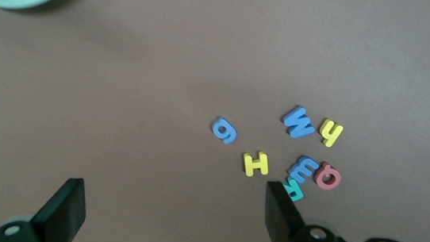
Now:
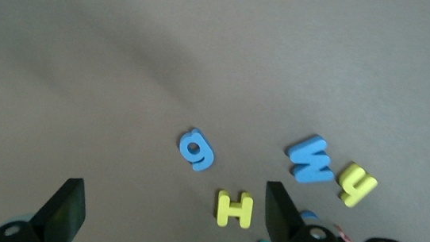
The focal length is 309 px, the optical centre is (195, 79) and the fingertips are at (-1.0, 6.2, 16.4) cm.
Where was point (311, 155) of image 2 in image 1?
[297, 118]
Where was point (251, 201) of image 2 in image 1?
[265, 156]
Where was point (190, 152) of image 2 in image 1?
[220, 132]
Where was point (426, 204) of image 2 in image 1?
[377, 135]
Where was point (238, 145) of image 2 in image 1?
[250, 122]
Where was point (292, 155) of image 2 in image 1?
[285, 121]
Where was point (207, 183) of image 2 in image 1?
[235, 150]
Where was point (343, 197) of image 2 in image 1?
[324, 142]
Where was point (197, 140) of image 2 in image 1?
[223, 124]
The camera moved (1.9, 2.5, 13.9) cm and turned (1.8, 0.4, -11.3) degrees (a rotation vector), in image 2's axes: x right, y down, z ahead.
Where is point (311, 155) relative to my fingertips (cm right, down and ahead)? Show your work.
In image 1: (297, 118)
Lens distortion: small
With the camera's turn undone = (297, 118) rotated by (-1.8, -0.4, 11.3) degrees = (285, 147)
Shift in x = 285 - 311 = -26 px
Pixels from centre = 285 - 195 = 90 px
Depth = (focal length · move right - pixels from centre · move ahead) / shift = (309 · 1.9 - 90 · 13.9) / (-26) = (587.1 - 1251) / (-26) = -663.9 / (-26) = 25.5 cm
Right of the camera = (x - centre x) · depth / focal length = (311 - 195) · 25.5 / 309 = 9.6 cm
Down from the camera = (y - centre y) · depth / focal length = (155 - 79) · 25.5 / 309 = 6.3 cm
From the fingertips = (right, down, depth) - fingertips = (9.6, 6.3, 25.5) - (-1.0, 6.2, 16.4) = (10.6, 0.1, 9.1) cm
Between the fingers? no
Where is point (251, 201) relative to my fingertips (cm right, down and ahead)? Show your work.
In image 1: (265, 156)
Lens distortion: small
With the camera's turn undone = (265, 156) rotated by (-1.8, -0.4, 11.3) degrees = (246, 178)
Shift in y = 178 - 201 = -23 px
Pixels from centre = 178 - 79 = 99 px
Depth = (focal length · move down - pixels from centre · move ahead) / shift = (309 · 2.5 - 99 · 13.9) / (-23) = (772.5 - 1376.1) / (-23) = -603.6 / (-23) = 26.2 cm
Right of the camera = (x - centre x) · depth / focal length = (251 - 195) · 26.2 / 309 = 4.7 cm
Down from the camera = (y - centre y) · depth / focal length = (201 - 79) · 26.2 / 309 = 10.3 cm
From the fingertips = (right, down, depth) - fingertips = (4.7, 10.3, 26.2) - (-1.0, 6.2, 16.4) = (5.7, 4.1, 9.8) cm
Between the fingers? no
